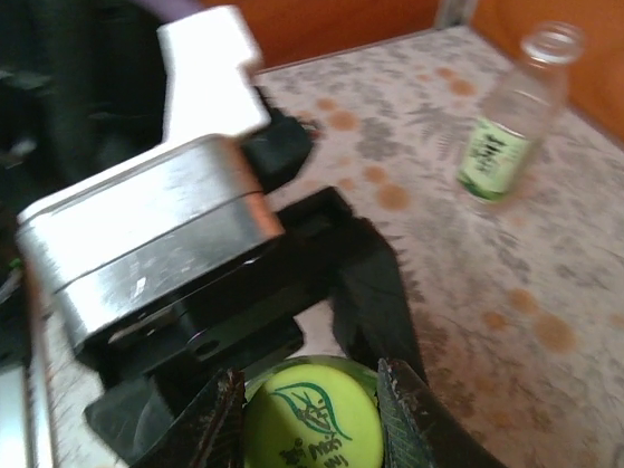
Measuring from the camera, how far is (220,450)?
0.070 metres

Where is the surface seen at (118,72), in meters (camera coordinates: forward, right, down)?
(0.135, -0.061, -0.051)

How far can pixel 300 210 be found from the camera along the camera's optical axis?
0.148 m

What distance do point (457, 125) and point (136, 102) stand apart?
52.3cm

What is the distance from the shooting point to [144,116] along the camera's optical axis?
0.501 ft

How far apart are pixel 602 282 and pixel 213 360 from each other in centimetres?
44.3

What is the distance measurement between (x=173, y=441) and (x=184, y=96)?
0.064m

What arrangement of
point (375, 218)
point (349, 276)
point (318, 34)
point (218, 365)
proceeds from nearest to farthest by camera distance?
point (349, 276) → point (218, 365) → point (375, 218) → point (318, 34)

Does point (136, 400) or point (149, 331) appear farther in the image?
point (149, 331)

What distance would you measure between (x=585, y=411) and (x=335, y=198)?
1.148 ft

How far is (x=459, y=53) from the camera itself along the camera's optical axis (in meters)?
0.703

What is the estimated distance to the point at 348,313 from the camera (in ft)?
0.482

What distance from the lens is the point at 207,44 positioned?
0.300 feet

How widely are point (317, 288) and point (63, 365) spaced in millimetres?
335

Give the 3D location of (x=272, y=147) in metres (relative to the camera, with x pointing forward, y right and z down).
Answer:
(0.089, -0.008, -0.018)

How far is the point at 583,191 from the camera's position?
523mm

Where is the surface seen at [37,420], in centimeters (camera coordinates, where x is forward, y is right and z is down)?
(34.7, -22.6, 15.4)

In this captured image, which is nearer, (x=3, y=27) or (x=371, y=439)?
(x=371, y=439)

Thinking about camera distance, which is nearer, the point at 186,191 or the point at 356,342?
the point at 186,191

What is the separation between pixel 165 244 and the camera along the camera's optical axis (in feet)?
0.240

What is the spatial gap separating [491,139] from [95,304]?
16.46 inches

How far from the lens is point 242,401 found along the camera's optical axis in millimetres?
85

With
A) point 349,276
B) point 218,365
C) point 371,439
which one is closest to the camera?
point 371,439
